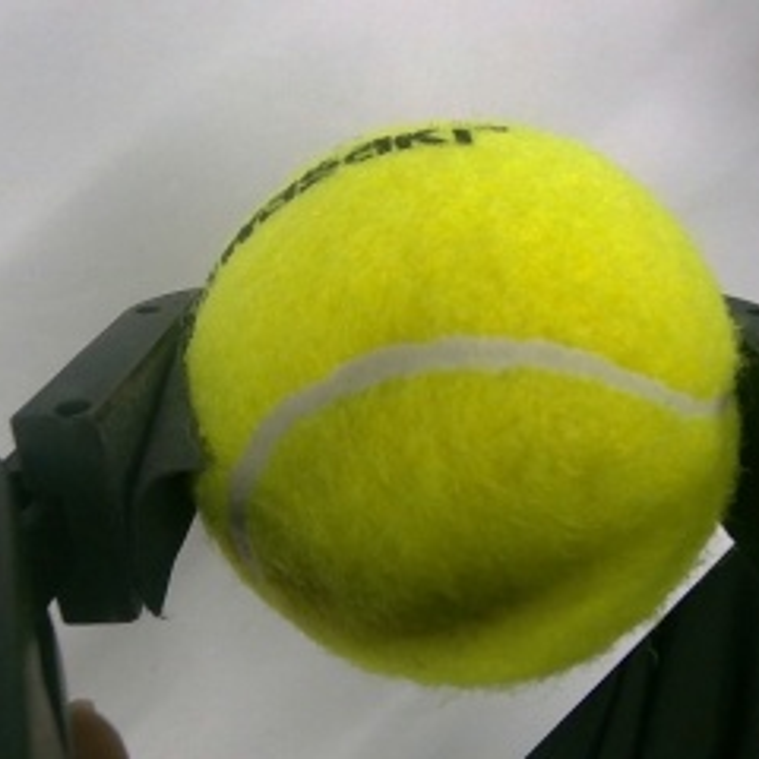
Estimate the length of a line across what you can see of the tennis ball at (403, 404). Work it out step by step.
Real size ~ 5.3 cm
Edge pixels: (194, 404), (732, 404)
Size in the image = 732 - 194 = 538 px
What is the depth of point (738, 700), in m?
0.239
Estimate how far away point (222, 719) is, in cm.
16.1
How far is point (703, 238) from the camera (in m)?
0.173
